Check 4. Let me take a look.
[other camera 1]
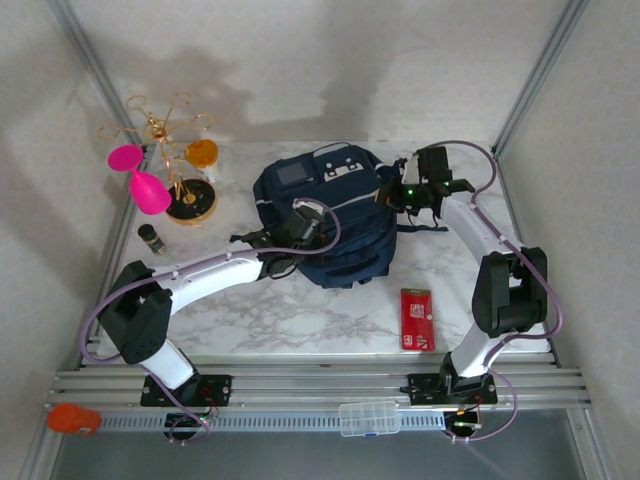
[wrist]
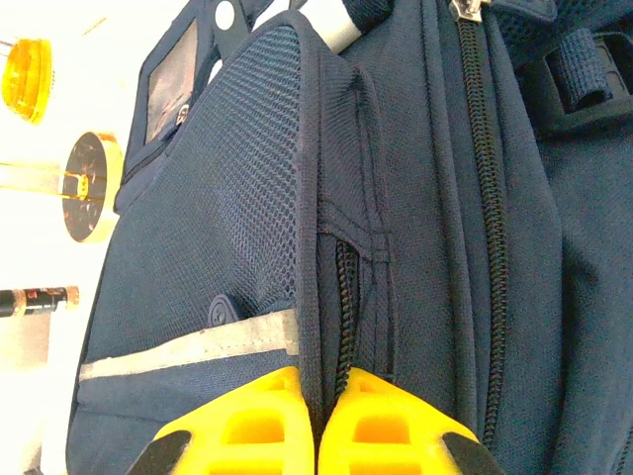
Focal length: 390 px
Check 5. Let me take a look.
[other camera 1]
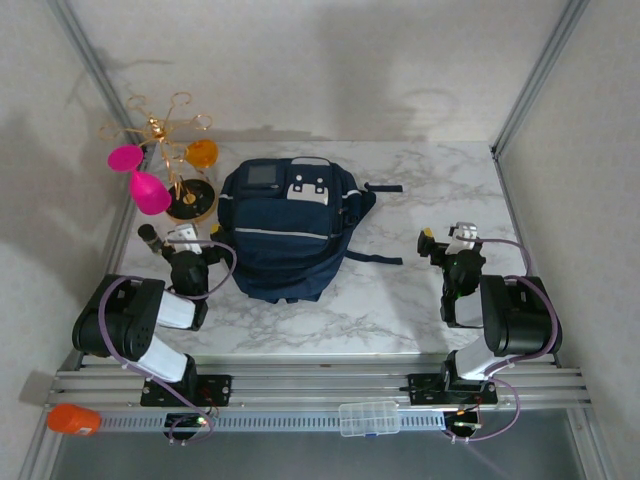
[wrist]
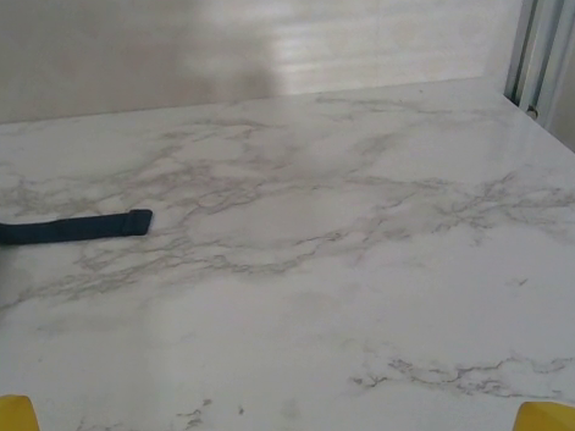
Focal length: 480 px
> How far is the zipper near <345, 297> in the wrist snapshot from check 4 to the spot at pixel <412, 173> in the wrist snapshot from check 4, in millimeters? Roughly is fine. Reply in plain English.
Straight-line distance, the zipper near <345, 297> in the wrist snapshot from check 4 to the spot at pixel <412, 173> in the wrist snapshot from check 4: 50 mm.
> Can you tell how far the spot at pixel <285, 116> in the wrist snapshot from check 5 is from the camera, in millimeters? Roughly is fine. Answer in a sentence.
Looking through the camera, the spot at pixel <285, 116> in the wrist snapshot from check 5 is about 446 mm away.
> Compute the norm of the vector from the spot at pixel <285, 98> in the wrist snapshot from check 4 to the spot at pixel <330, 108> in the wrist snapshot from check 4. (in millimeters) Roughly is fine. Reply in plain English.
Straight-line distance, the spot at pixel <285, 98> in the wrist snapshot from check 4 to the spot at pixel <330, 108> in the wrist snapshot from check 4: 14 mm.
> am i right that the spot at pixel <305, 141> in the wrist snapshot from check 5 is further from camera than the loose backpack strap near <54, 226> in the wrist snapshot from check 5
Yes
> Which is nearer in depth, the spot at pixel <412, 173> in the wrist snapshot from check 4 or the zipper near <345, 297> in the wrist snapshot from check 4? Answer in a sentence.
Of the spot at pixel <412, 173> in the wrist snapshot from check 4 and the zipper near <345, 297> in the wrist snapshot from check 4, nearest the camera position is the zipper near <345, 297> in the wrist snapshot from check 4.
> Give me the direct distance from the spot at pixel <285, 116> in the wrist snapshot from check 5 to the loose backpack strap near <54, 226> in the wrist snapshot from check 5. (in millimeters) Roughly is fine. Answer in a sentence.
A string stretched from the spot at pixel <285, 116> in the wrist snapshot from check 5 to the loose backpack strap near <54, 226> in the wrist snapshot from check 5 would measure 225 mm.
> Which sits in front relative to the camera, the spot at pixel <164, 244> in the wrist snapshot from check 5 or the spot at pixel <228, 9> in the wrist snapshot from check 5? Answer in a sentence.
Comparing the spot at pixel <164, 244> in the wrist snapshot from check 5 and the spot at pixel <228, 9> in the wrist snapshot from check 5, the smaller distance from the camera belongs to the spot at pixel <164, 244> in the wrist snapshot from check 5.
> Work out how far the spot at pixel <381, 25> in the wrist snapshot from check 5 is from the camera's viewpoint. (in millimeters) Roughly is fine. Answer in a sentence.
Judging by eye, the spot at pixel <381, 25> in the wrist snapshot from check 5 is 458 mm from the camera.
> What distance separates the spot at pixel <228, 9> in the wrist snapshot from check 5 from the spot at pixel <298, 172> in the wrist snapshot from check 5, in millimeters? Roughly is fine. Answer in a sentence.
The real-world distance between the spot at pixel <228, 9> in the wrist snapshot from check 5 and the spot at pixel <298, 172> in the wrist snapshot from check 5 is approximately 180 mm.
